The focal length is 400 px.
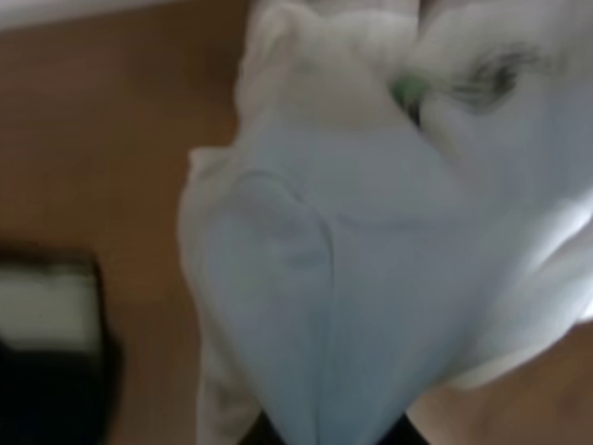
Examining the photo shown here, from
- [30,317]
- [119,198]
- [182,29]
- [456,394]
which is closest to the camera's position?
[30,317]

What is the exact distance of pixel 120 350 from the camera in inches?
16.57

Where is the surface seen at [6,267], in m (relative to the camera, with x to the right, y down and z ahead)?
(-0.302, 0.047, 0.435)

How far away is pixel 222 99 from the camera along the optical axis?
0.467 meters

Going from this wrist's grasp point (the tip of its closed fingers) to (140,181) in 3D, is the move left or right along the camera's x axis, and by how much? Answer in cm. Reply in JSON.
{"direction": "left", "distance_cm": 17.6}

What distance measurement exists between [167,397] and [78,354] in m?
0.095

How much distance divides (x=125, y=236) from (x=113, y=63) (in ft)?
0.669

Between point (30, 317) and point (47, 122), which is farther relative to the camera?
point (47, 122)

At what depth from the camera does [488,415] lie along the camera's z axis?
40.6 centimetres

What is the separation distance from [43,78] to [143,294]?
0.275 metres

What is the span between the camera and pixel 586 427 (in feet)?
1.320

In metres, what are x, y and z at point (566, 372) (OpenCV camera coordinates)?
(0.292, 0.163, 0.412)

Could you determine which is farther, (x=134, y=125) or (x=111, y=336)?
(x=134, y=125)

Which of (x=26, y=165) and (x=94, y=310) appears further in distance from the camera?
(x=26, y=165)

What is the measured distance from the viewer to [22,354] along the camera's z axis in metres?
0.370

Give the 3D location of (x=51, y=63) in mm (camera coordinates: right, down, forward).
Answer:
(-281, -182, 476)

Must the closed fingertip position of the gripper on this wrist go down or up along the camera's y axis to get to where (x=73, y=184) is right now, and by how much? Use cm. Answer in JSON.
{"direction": "up", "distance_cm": 7.5}

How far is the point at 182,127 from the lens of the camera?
0.462 meters

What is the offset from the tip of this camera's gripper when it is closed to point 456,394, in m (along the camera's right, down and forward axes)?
(0.164, 0.148, 0.315)

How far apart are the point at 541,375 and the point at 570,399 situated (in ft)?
0.128

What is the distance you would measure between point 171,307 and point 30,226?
17.5cm

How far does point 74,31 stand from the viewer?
48.3 centimetres

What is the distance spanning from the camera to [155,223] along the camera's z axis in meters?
0.444

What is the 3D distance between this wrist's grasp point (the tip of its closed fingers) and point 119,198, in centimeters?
40.9

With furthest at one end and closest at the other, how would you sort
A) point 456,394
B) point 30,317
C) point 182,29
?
point 182,29
point 456,394
point 30,317

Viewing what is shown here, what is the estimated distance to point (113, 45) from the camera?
1.573ft

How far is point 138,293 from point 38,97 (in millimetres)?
253
